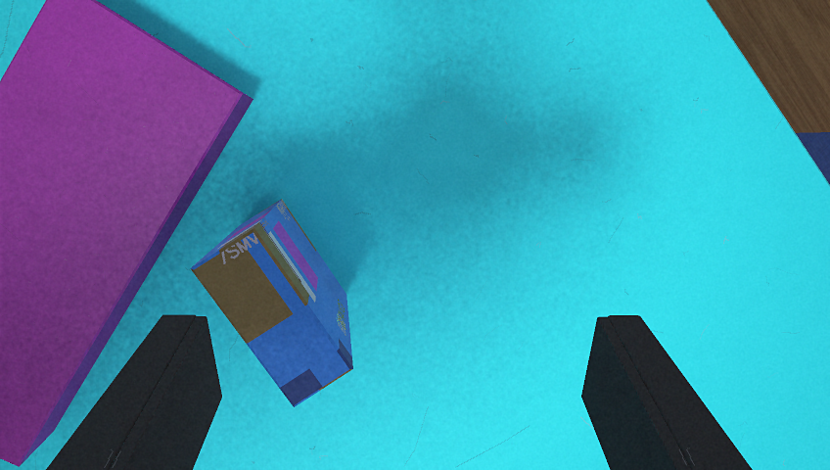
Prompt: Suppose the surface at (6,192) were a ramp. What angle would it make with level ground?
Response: 0 deg

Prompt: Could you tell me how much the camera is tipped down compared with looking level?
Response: 77 deg

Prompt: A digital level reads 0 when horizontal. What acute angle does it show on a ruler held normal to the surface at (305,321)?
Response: 90 deg

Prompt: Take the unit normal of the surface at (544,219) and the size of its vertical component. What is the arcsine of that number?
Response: 90 deg

